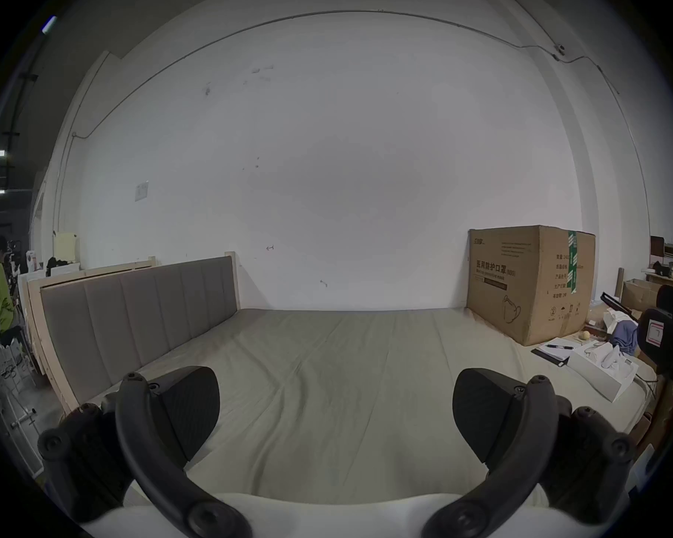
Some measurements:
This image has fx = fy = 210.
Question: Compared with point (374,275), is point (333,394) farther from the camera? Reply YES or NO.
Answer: NO

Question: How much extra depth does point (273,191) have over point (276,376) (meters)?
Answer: about 0.6 m

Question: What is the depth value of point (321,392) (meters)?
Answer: about 0.5 m

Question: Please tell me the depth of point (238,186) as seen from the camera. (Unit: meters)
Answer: about 1.2 m

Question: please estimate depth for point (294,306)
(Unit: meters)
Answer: about 1.3 m

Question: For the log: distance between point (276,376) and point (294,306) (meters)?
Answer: about 0.7 m

